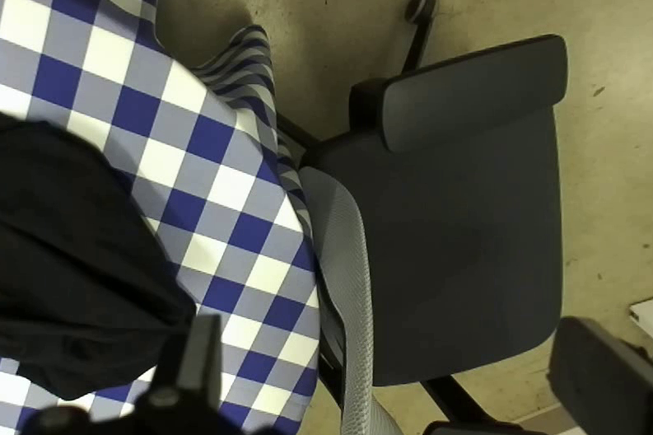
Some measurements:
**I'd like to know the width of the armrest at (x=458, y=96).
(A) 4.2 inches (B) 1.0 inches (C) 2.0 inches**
A

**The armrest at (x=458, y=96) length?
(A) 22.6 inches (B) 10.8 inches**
B

